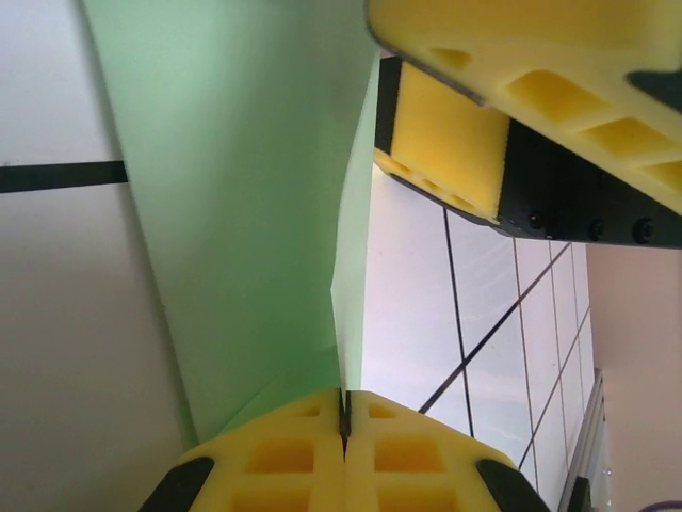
Prompt: Estimate how far the spot at pixel (619, 265) lies from the spot at pixel (131, 331) in the physical scene.
Response: about 60.5 cm

Prompt: Say whether the spot at pixel (619, 265) sits closer to the lens than the spot at pixel (524, 418) does. Answer yes or no.
Response: no

Prompt: Is the spot at pixel (529, 97) in front of the spot at pixel (562, 464), as seen from the camera? Answer yes or no.
Response: yes

Prompt: The spot at pixel (131, 331) further away than the spot at pixel (249, 353)? Answer yes or no.
Response: no

Prompt: How much distance separates the camera from the spot at pixel (321, 366)?
Response: about 11.1 cm

